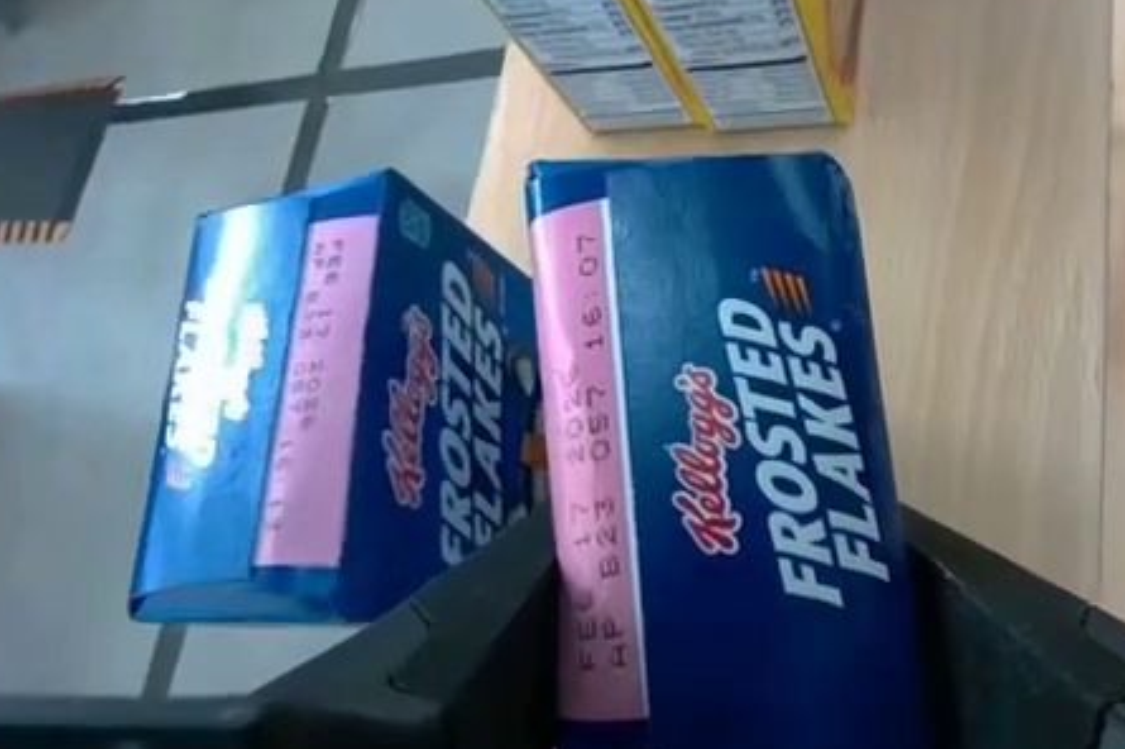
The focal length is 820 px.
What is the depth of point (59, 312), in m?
2.064
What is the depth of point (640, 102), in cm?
24.5
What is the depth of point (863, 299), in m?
0.089
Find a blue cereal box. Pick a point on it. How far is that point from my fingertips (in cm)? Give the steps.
Where the fingertips would meet: at (733, 539), depth ≈ 11.0 cm
Blue cereal box: at (352, 451), depth ≈ 11.8 cm
Forward = object depth − fingertip depth = 11.8 − 11.0 = 0.8 cm
Right of the fingertips ≈ -5.4 cm
Down from the fingertips ≈ -1.1 cm
Distance = √(forward² + right² + down²) = √(0.8² + (-5.4)² + (-1.1)²) = 5.6 cm
